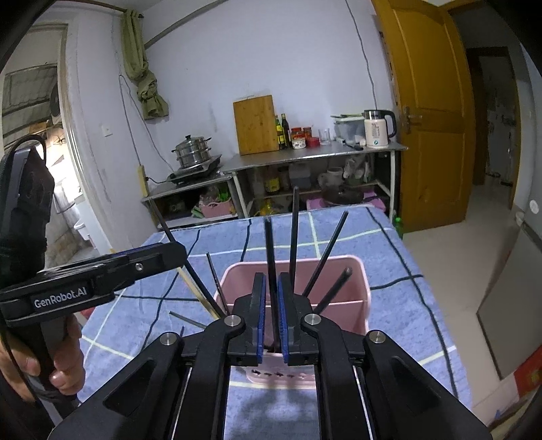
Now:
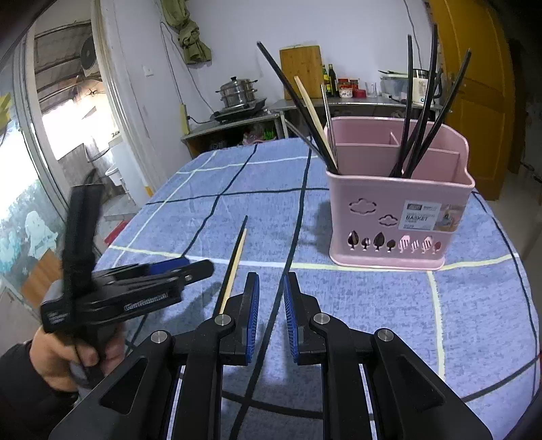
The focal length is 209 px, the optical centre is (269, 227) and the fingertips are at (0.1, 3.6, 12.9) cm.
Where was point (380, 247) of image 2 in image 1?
[282, 376]
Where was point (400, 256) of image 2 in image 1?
[303, 379]
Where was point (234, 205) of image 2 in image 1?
[174, 312]
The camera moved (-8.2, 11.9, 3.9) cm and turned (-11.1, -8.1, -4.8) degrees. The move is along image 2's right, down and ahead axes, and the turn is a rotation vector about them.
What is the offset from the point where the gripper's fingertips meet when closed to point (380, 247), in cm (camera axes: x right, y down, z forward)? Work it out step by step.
In image 1: (282, 376)
Lens distortion: too large to triangulate
Estimated depth ≈ 19.5 cm
Right of the camera ≈ 11.6 cm
Down from the camera ≈ 2.1 cm
Offset = (right, down, depth) - fingertips = (11.6, 2.1, 19.5) - (0.1, 3.6, 12.9) = (11.5, -1.5, 6.6) cm
Would closing now pinch that exact spot? no
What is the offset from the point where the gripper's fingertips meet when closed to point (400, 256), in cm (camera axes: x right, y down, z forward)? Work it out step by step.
In image 1: (303, 379)
Lens distortion: too large to triangulate
Estimated depth ≈ 19.2 cm
Right of the camera ≈ 14.2 cm
Down from the camera ≈ 3.0 cm
Offset = (right, down, depth) - fingertips = (14.2, 3.0, 19.2) - (0.1, 3.6, 12.9) = (14.1, -0.6, 6.3) cm
Would closing now pinch that exact spot? no
